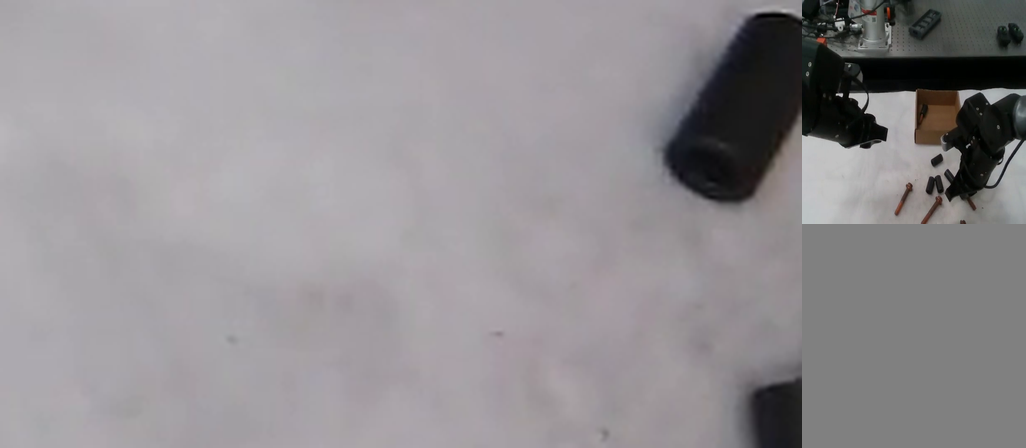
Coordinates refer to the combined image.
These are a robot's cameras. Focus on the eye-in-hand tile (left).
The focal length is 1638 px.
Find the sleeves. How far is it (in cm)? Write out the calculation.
Pixel: (747, 101)
Edge pixels: (696, 191), (801, 21)
Apparent span = √((801 − 696)² + (191 − 21)²) = 200 px
Real span ≈ 3.8 cm
Depth = focal length × real span / apparent span = 1638 × 3.8 / 200 = 31.1 cm
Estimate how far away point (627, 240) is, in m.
0.302
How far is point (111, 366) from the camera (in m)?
0.269
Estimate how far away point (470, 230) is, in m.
0.294
